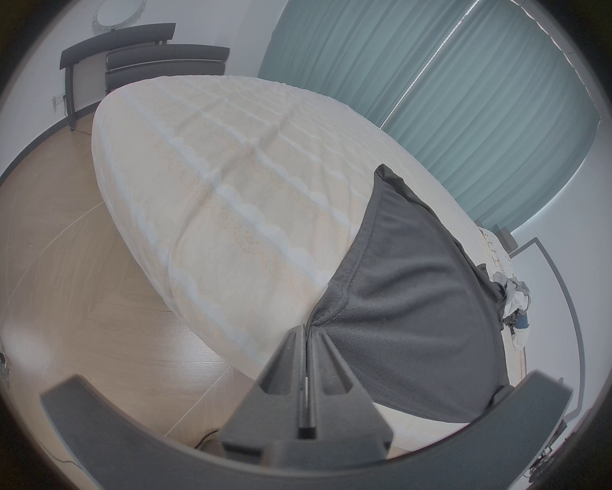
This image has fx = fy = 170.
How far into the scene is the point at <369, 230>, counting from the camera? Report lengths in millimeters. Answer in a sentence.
The camera sees the point at <369, 230> at a depth of 181 mm.
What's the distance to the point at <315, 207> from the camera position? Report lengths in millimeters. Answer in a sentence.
From the look of it, the point at <315, 207> is 170 mm from the camera.
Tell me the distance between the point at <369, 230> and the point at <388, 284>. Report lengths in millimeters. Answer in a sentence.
The segment joining the point at <369, 230> and the point at <388, 284> has a length of 65 mm.
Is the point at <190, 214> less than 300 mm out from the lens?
yes
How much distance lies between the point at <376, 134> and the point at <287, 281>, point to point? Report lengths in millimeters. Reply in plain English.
Straight-line distance, the point at <376, 134> to the point at <287, 281>: 913 mm.
